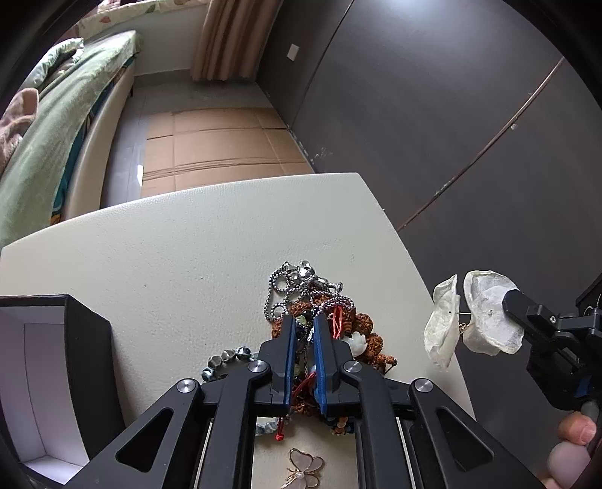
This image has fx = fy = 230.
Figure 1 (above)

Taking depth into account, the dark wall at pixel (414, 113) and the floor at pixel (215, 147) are 739 mm apart.
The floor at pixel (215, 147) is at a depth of 809 mm.
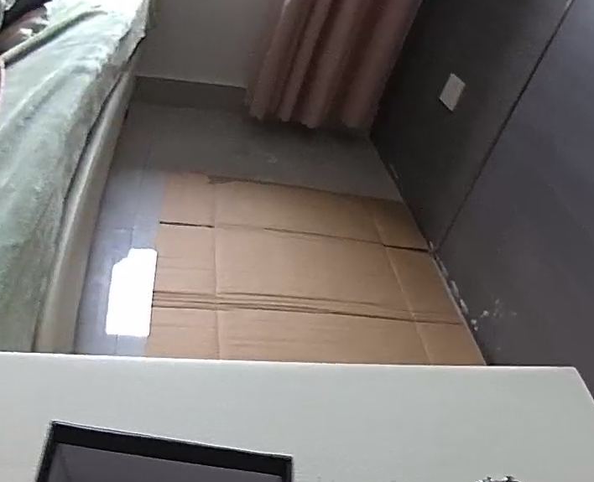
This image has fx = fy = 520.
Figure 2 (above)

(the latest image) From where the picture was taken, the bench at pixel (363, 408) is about 297 mm away.
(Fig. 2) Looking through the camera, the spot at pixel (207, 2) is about 1475 mm away.
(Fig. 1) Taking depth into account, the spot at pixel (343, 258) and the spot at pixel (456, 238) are 436 mm apart.
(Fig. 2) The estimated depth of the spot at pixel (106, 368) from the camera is 277 mm.
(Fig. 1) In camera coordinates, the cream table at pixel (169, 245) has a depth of 154 mm.
